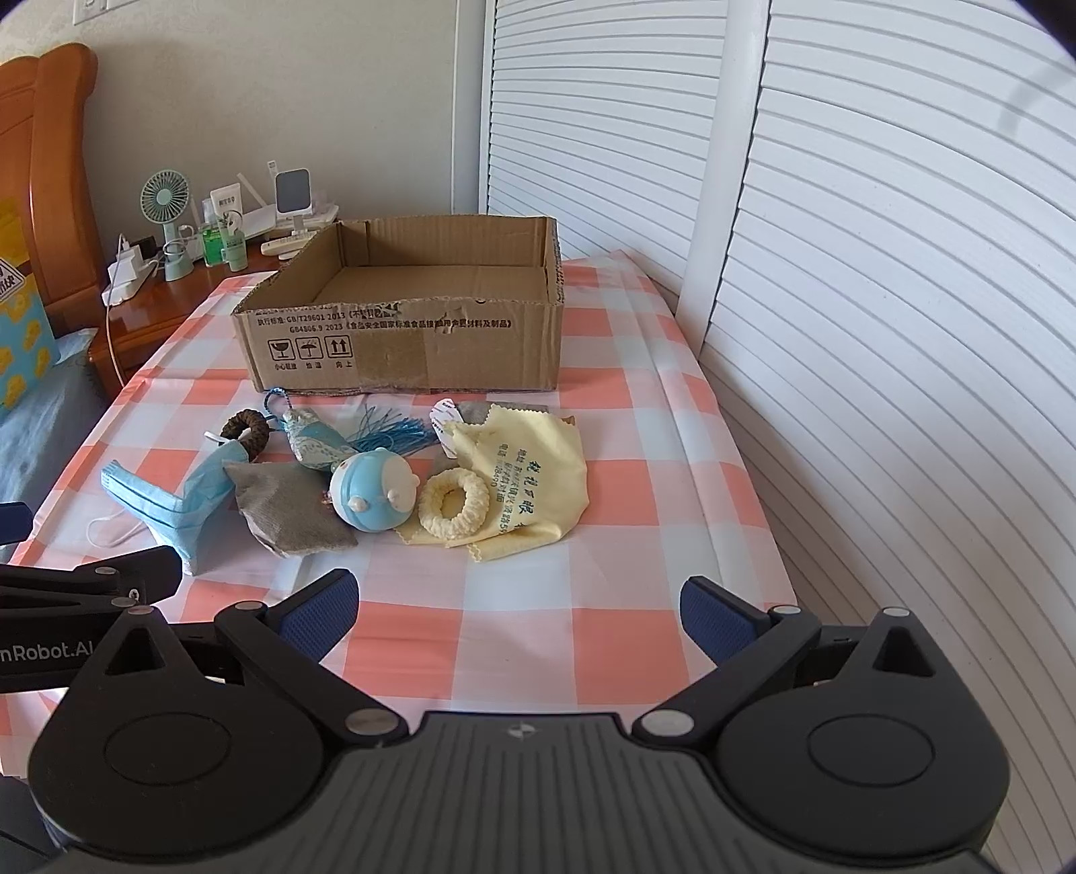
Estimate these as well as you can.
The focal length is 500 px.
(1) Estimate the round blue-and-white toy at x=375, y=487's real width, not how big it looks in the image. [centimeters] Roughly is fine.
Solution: It measures about 5 centimeters.
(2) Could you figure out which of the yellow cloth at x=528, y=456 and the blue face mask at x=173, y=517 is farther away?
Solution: The farther one is the yellow cloth.
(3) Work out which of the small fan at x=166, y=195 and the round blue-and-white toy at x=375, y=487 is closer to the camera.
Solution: The round blue-and-white toy, it seems.
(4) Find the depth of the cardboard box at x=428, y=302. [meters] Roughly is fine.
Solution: Its depth is about 0.33 meters.
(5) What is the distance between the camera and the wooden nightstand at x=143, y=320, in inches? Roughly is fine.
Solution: Approximately 25 inches.
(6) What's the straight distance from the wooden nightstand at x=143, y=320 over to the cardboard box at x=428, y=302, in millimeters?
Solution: Straight line: 635 millimeters.
